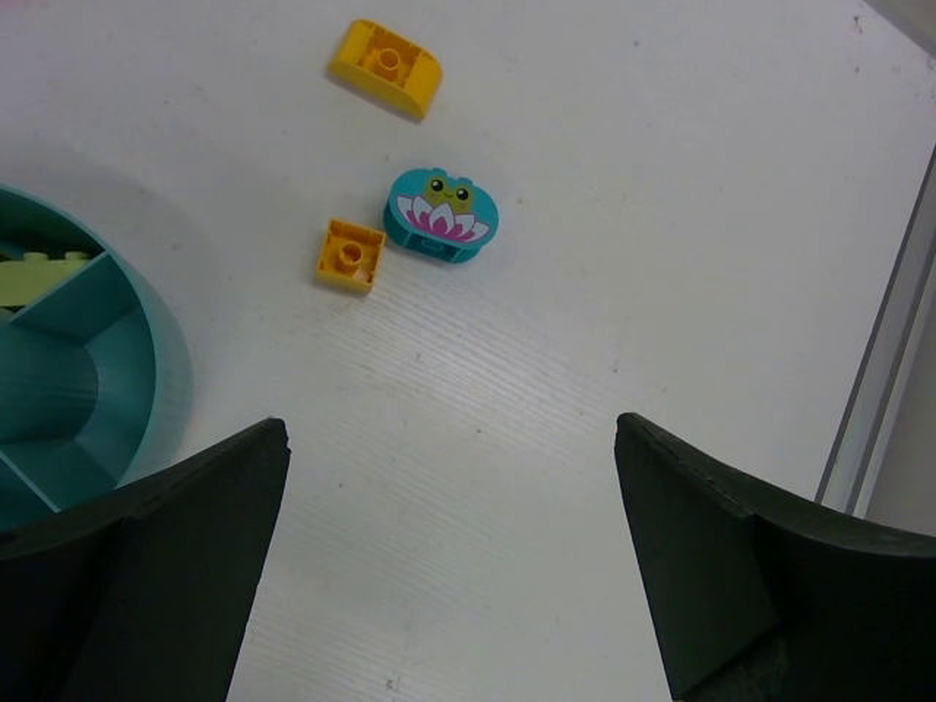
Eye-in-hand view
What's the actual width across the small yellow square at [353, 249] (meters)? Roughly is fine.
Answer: 0.03 m or so.
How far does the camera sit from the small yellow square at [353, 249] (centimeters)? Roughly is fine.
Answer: It's about 32 cm away.
